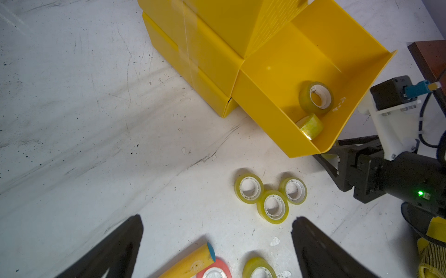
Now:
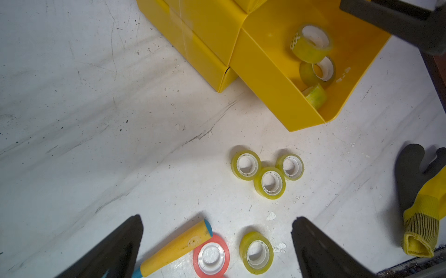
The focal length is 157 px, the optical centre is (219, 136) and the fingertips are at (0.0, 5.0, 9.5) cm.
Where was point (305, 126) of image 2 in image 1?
[302, 154]
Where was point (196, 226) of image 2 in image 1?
[199, 250]
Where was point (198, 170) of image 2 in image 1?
[202, 193]
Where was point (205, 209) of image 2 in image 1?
[208, 232]
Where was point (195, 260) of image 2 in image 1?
out of view
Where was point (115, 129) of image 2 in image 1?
[126, 152]
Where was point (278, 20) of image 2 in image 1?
[277, 55]
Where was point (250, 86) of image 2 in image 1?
[251, 115]
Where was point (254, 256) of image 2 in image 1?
out of view
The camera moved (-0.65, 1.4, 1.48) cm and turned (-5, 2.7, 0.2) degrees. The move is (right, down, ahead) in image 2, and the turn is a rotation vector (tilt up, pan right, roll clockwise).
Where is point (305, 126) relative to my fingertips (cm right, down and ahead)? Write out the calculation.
Match in image 1: (302, 154)
Lens distortion: small, but non-square pixels can throw off triangulation
Depth by eye ≈ 17.5 cm
Right of the camera = (x - centre x) * depth / focal length = (305 - 219) * 17.5 / 157 = 9.6 cm
Down from the camera = (y - centre y) * depth / focal length = (126 - 136) * 17.5 / 157 = -1.1 cm
From the fingertips = (right, down, depth) - fingertips = (9.6, -1.1, 17.5) - (0.0, 5.0, 9.5) = (9.6, -6.1, 8.0) cm
Between the fingers? no
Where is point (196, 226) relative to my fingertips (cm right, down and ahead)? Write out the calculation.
Match in image 1: (199, 250)
Lens distortion: small
Without the rotation = (199, 250) rotated by (5, -2.7, -0.2) degrees = (193, 231)
Shift in y = 231 - 226 = 5 px, too small to triangulate
Depth by eye ≈ 22.2 cm
Right of the camera ≈ -3.2 cm
Down from the camera ≈ 11.9 cm
From the fingertips = (right, down, depth) - fingertips = (-3.2, 11.9, 22.2) - (0.0, 5.0, 9.5) = (-3.2, 6.9, 12.7) cm
Between the fingers? no
